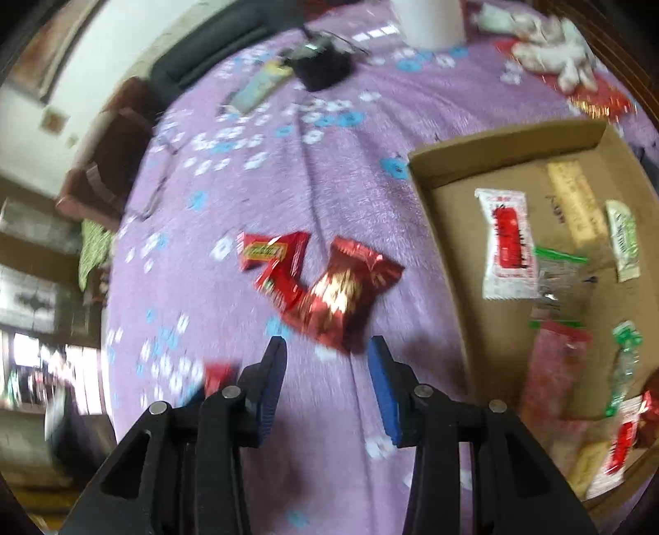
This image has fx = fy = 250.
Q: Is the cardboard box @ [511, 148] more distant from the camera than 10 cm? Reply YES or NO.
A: YES.
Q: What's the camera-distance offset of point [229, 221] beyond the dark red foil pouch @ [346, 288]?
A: 8.7 cm.
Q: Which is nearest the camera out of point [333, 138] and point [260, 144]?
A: Point [333, 138].
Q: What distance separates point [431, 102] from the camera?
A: 17.3 cm.
